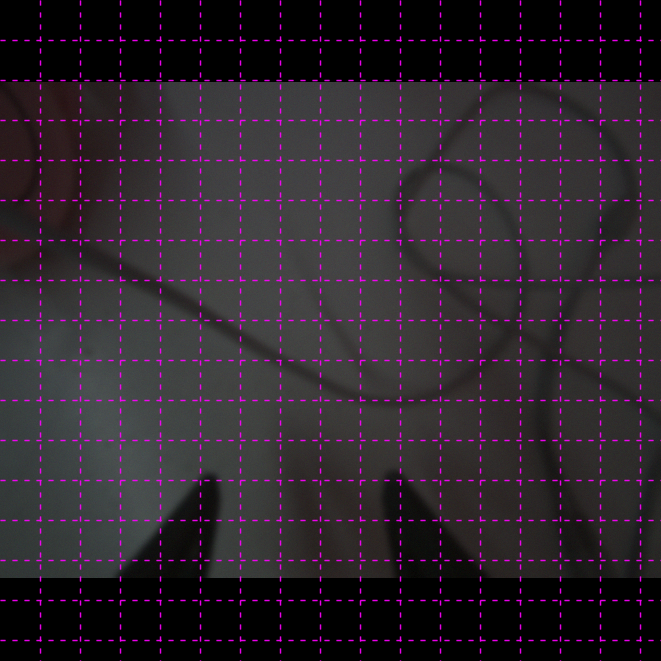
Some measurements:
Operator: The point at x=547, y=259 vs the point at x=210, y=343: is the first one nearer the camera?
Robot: no
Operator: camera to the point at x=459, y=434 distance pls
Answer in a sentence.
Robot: It's 16 cm away.
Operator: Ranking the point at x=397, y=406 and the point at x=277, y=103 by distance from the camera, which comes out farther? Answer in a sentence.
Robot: That would be the point at x=277, y=103.
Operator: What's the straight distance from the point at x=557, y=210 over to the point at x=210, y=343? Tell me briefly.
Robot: About 23 cm, straight-line.
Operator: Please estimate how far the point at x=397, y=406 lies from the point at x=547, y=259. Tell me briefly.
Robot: About 13 cm apart.
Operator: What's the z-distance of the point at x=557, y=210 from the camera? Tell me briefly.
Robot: 19 cm from the camera.
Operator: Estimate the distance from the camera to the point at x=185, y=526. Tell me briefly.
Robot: Looks like 7 cm.
